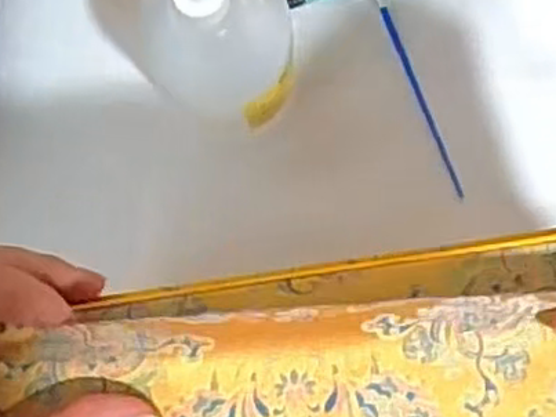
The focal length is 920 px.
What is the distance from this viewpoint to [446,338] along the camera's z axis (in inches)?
11.83

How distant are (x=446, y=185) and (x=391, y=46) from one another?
0.09m

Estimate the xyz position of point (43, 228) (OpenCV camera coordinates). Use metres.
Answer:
(-0.145, 0.012, 0.570)

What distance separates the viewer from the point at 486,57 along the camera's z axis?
0.55 m

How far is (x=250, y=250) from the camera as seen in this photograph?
1.812ft

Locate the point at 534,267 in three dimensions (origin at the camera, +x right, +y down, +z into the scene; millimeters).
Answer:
(85, 19, 301)

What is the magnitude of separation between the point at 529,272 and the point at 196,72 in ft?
0.66

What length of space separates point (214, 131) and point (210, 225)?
2.22 inches

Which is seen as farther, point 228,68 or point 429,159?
point 429,159

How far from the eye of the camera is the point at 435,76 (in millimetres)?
554

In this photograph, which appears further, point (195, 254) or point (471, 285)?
point (195, 254)

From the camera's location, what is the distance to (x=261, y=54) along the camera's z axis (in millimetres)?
450

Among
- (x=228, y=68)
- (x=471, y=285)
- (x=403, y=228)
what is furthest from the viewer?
(x=403, y=228)

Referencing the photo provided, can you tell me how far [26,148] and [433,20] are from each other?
26.1 centimetres

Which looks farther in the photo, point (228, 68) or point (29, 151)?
point (29, 151)

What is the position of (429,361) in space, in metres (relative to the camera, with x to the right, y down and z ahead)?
(0.050, 0.050, 0.301)

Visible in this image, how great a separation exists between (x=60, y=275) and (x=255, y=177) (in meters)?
0.26

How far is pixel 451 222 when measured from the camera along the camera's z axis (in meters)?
0.55

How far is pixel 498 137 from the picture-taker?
54.9cm

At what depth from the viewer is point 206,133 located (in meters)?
0.55

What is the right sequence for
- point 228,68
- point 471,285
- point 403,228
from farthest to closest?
point 403,228 > point 228,68 > point 471,285

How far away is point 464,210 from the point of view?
1.805 ft

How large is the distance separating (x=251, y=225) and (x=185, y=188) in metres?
0.05
